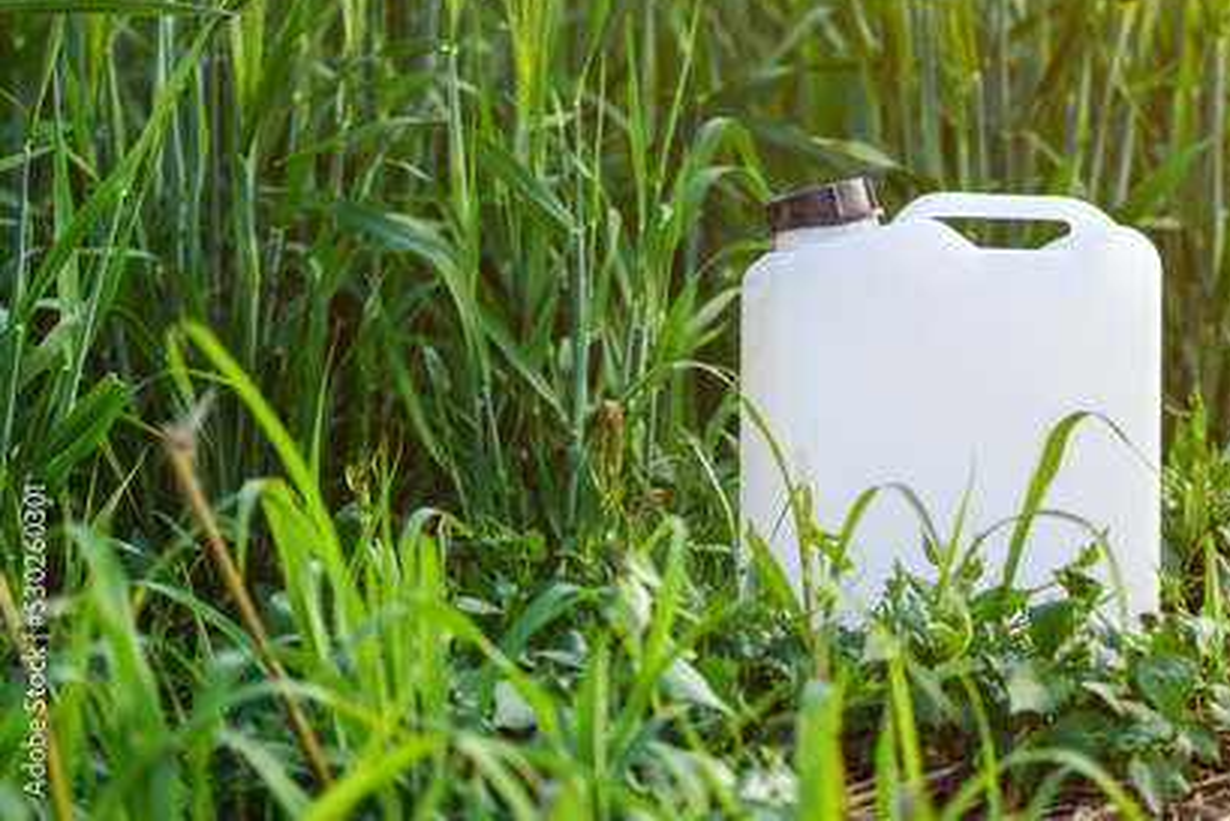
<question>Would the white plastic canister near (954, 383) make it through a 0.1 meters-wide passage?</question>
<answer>No.</answer>
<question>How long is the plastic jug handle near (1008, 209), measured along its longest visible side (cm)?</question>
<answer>Maybe 11.1 centimeters.</answer>
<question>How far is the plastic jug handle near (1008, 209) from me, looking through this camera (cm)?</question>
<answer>Looks like 127.5 centimeters.</answer>
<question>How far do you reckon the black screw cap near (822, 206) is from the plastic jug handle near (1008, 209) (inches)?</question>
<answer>roughly 3.9 inches</answer>
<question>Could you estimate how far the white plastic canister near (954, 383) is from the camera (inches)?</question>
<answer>Maybe 49.4 inches.</answer>
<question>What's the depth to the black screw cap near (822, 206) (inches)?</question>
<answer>The camera is 50.1 inches from the black screw cap near (822, 206).</answer>
